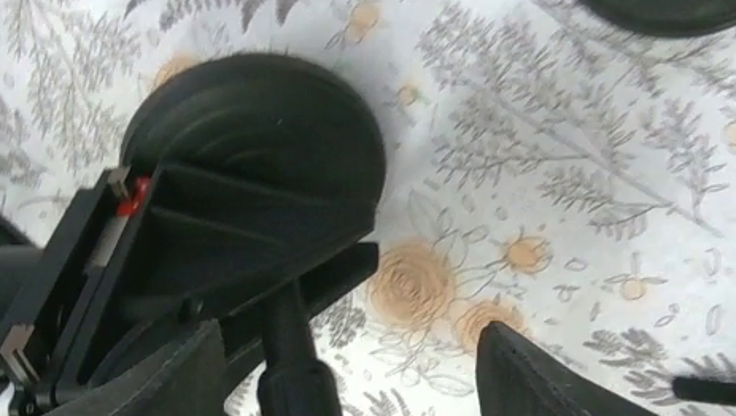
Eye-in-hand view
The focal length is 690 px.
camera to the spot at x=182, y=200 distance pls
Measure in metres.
0.240 metres

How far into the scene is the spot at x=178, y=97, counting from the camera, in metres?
0.247 metres

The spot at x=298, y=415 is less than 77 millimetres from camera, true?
no

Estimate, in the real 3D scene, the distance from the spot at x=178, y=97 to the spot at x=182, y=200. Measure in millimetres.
37 millimetres

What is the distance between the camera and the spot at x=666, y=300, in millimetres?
293 millimetres

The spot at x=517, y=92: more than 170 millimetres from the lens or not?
yes

